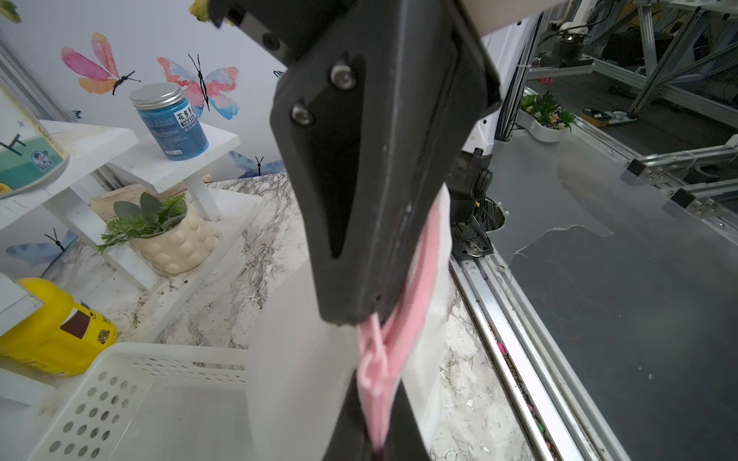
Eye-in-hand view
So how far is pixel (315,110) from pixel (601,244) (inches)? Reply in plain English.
About 23.3 in apart.
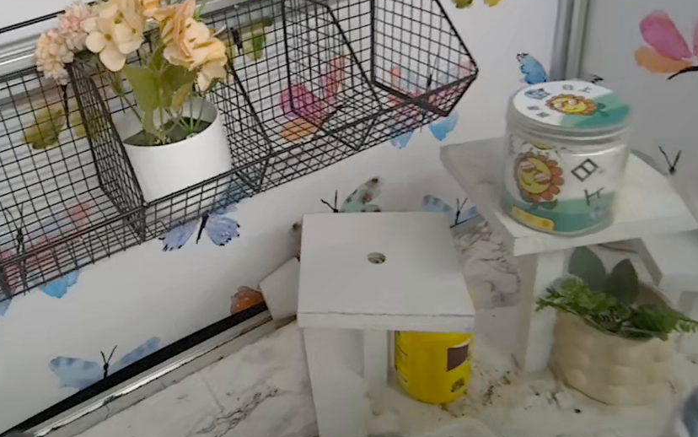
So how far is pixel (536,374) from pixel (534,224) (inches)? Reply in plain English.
About 9.3 in apart.
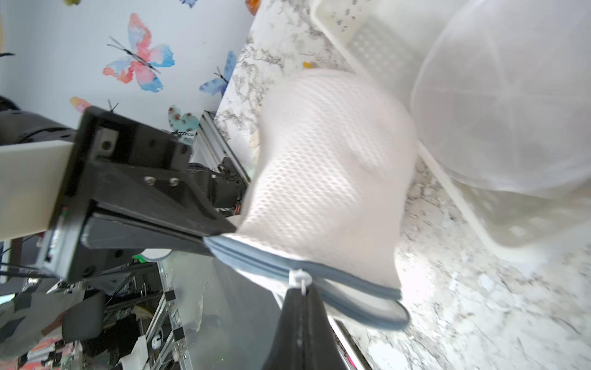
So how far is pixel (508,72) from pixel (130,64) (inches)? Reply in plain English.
About 26.7 in apart.
